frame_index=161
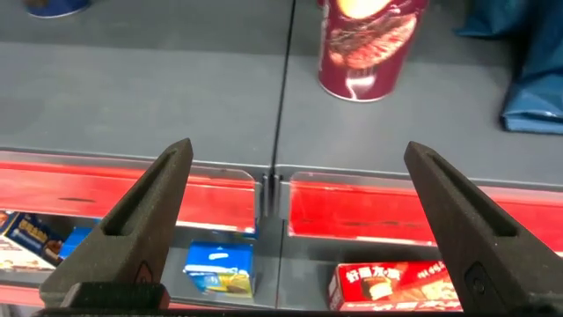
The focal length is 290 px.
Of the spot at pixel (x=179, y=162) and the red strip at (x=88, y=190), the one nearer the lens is the spot at pixel (x=179, y=162).
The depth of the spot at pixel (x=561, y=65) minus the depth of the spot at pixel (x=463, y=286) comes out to 11.6 centimeters.
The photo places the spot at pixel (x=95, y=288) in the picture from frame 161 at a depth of 6.1 centimeters.
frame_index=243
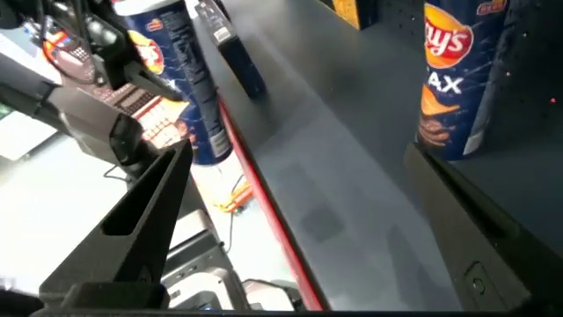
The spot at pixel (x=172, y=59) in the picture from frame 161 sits 25.8 centimeters from the camera.
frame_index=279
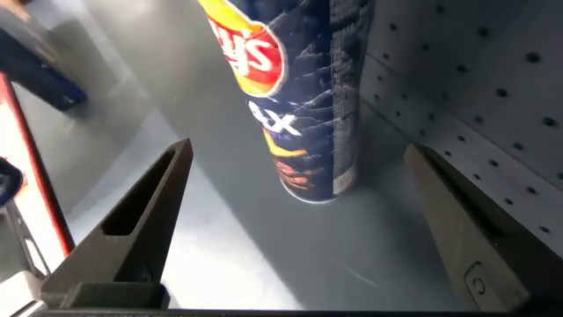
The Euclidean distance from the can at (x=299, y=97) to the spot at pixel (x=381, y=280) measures 16.1 centimeters.
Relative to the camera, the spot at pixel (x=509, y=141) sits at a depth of 16.5 centimeters.
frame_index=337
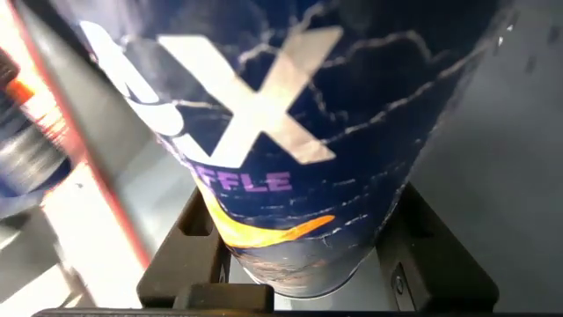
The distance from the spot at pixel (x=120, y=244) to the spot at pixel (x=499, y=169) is 28.4 centimeters.
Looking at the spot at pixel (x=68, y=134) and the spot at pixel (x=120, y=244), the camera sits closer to the spot at pixel (x=120, y=244).
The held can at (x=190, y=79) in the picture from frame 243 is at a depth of 29.2 centimeters.
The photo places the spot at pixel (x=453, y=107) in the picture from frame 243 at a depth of 24.4 centimeters.
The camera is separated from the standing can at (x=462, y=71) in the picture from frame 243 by 21.1 centimeters.
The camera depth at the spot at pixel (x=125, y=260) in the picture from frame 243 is 7.1 centimeters.
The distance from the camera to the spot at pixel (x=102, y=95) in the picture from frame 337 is 30.5 centimeters.
